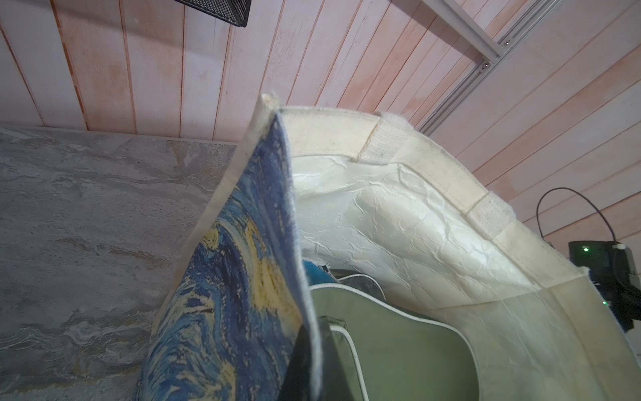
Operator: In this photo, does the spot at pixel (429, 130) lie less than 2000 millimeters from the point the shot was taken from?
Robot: yes
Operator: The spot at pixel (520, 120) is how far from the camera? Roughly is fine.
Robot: about 621 millimeters
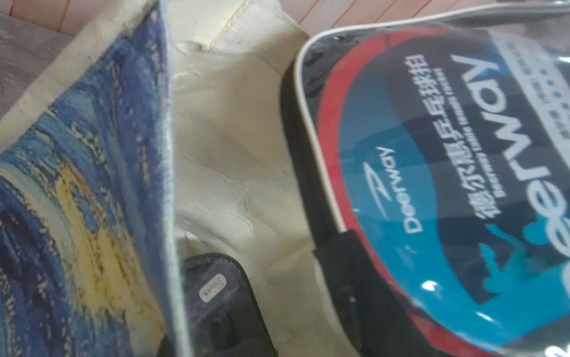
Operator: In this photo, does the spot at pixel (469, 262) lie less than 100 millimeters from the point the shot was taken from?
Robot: no
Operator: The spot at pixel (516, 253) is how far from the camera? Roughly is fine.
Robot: about 151 millimeters
